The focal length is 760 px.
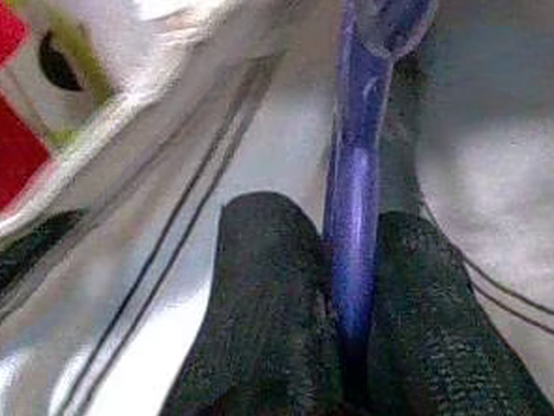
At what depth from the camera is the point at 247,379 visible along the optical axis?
0.063 metres

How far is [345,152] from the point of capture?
0.265 feet

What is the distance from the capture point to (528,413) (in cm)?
6.2

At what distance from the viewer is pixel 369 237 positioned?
0.079 meters

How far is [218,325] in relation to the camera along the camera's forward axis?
2.82 inches

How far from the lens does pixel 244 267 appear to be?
0.076m

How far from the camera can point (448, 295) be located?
0.071 metres

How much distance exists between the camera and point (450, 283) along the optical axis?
0.238ft

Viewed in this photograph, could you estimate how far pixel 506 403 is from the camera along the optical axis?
6.1 centimetres
